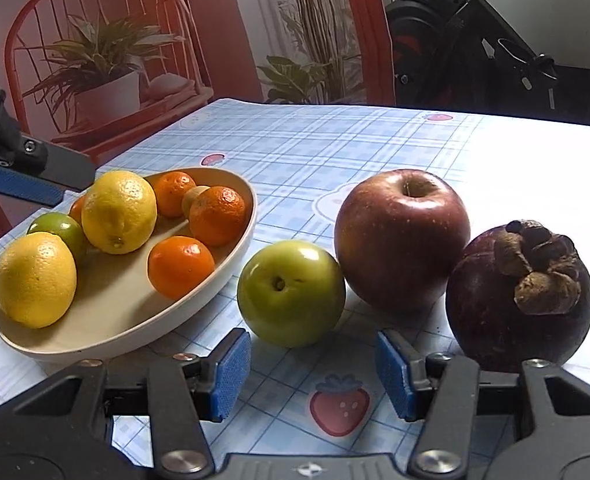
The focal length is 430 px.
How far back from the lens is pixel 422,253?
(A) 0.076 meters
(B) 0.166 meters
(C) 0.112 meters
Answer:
(B) 0.166 meters
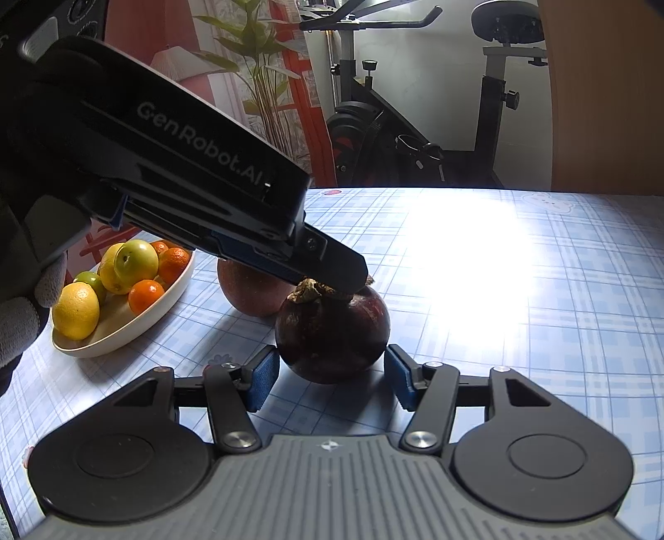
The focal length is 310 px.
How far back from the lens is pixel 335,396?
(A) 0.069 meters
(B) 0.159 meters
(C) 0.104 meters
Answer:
(B) 0.159 meters
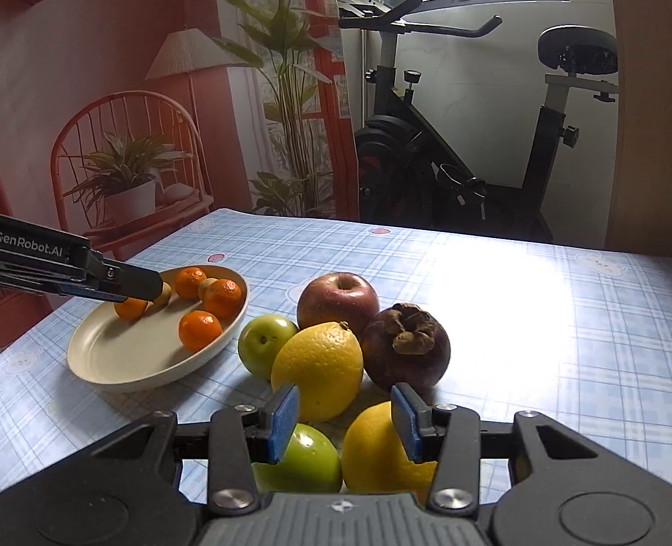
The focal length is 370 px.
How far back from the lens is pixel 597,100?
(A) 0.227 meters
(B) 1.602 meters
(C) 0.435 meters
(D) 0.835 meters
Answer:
(D) 0.835 meters
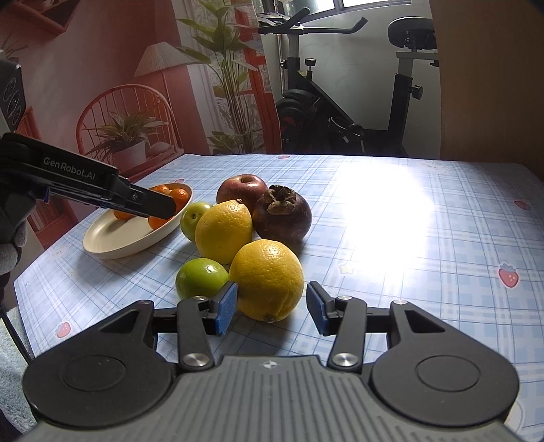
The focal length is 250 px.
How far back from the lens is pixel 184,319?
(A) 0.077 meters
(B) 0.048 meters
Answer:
(A) 0.077 meters
